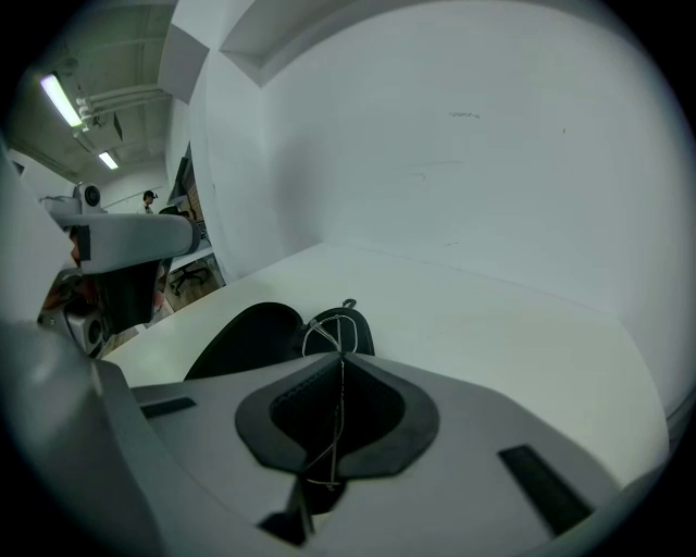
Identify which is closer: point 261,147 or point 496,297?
point 496,297

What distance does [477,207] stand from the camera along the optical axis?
0.22m

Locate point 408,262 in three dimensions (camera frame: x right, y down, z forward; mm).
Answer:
(129, -25, 336)

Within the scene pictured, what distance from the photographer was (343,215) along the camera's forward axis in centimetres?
39.5

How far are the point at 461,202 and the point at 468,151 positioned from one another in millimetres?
87

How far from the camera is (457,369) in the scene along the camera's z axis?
0.483 ft

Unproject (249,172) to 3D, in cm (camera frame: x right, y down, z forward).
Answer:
(-31.4, -32.8, 43.3)

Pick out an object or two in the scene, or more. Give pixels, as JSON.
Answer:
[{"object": "case", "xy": [249, 335]}]

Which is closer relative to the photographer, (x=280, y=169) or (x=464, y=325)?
(x=464, y=325)

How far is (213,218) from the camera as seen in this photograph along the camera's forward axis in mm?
475

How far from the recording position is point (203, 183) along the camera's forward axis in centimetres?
43.0

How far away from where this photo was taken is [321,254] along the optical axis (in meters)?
0.41

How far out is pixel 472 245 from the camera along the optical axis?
0.25 meters

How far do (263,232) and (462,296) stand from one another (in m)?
0.60

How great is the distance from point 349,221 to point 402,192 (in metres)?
0.15

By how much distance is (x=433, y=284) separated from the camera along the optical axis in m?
0.27

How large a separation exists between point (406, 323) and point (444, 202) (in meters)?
0.22

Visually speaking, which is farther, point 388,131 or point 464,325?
point 388,131
